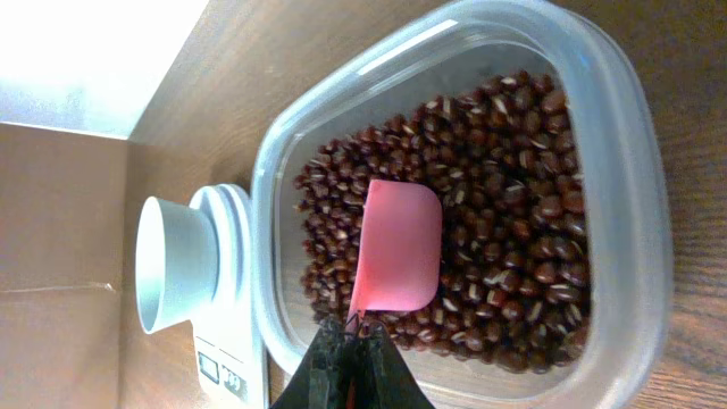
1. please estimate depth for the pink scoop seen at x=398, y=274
12.1 centimetres.
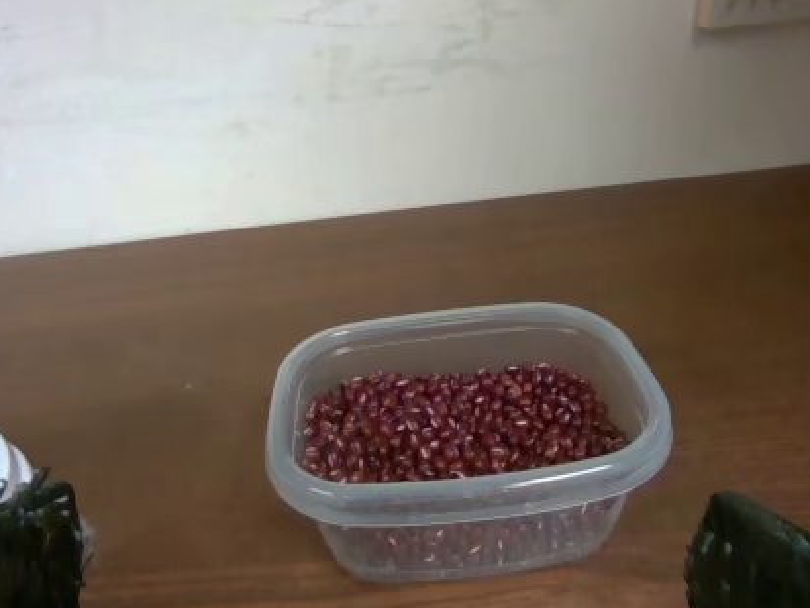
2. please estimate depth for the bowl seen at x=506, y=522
24.3 centimetres.
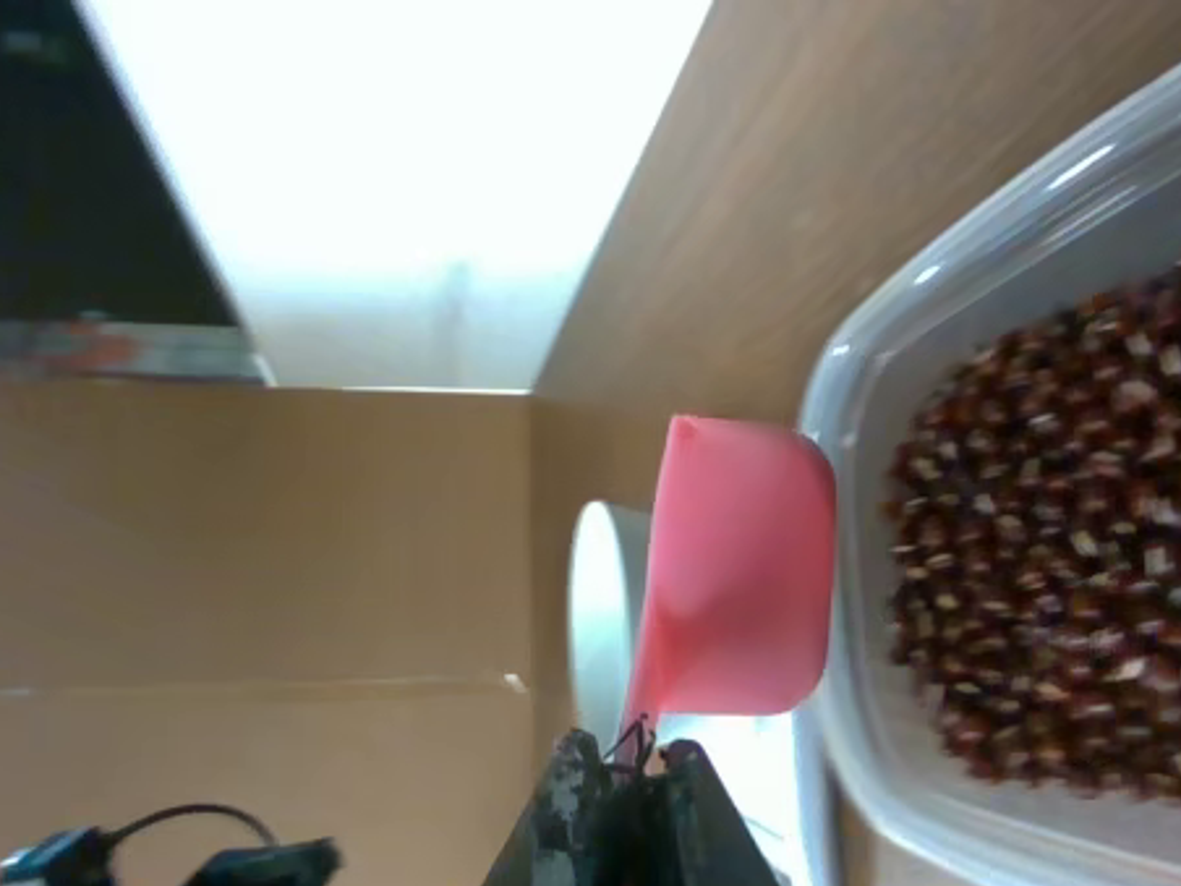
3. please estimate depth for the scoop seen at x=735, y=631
10.4 centimetres.
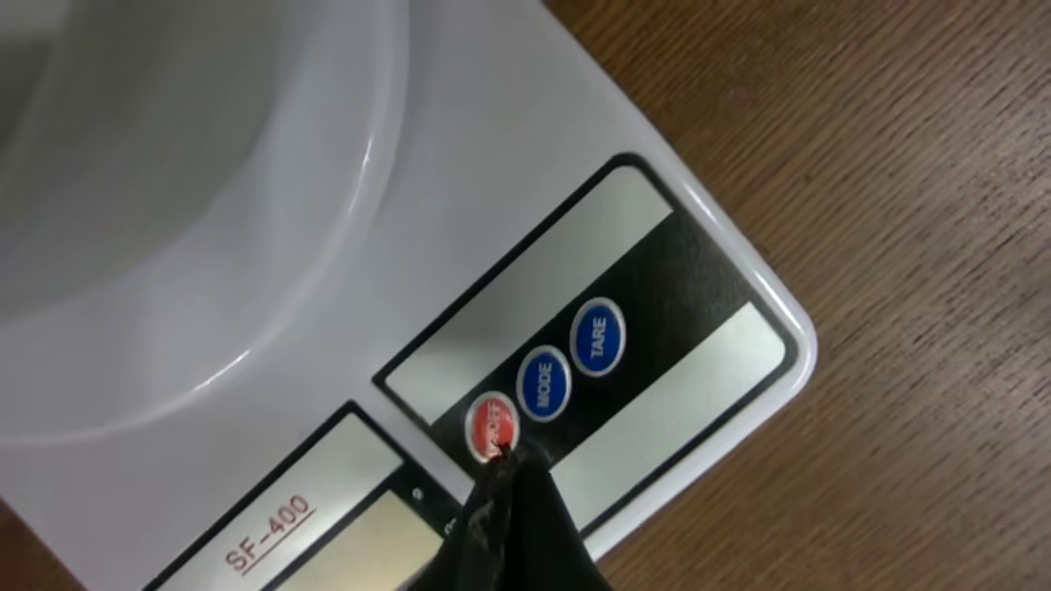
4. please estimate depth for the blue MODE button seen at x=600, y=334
10.7 centimetres.
